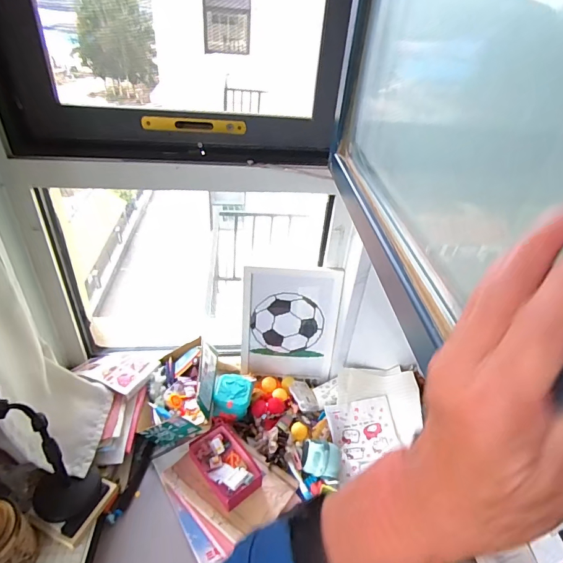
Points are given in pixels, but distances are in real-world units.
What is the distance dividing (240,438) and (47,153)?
0.685m

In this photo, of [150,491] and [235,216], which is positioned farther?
[235,216]

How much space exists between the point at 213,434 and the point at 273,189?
0.545m

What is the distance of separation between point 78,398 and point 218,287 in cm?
169.4

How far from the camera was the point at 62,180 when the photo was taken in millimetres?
743

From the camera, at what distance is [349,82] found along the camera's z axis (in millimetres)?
607

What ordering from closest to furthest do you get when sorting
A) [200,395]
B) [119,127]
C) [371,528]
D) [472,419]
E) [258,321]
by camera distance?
[472,419] < [371,528] < [119,127] < [200,395] < [258,321]

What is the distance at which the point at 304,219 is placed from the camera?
238.8 cm

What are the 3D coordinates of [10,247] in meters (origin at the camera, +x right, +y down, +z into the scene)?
(-0.507, -0.063, 0.736)

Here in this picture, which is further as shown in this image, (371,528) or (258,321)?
(258,321)

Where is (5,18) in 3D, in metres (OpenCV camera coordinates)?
(-0.427, -0.406, 0.607)

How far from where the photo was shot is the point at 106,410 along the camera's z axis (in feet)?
2.719

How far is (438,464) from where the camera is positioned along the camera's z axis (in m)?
0.183

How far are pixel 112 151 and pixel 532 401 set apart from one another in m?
0.778

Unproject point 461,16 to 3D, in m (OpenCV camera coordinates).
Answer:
(0.244, -0.360, 0.534)

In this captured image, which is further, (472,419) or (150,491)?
(150,491)

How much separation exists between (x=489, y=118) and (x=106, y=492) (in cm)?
92.5

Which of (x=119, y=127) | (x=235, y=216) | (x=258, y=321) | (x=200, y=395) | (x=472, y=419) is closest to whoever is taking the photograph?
(x=472, y=419)

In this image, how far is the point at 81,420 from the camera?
77.9cm

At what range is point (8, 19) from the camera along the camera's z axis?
0.611 m

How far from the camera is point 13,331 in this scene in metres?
0.712

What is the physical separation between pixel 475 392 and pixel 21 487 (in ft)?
2.825

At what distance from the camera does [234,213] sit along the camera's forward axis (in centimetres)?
232.1
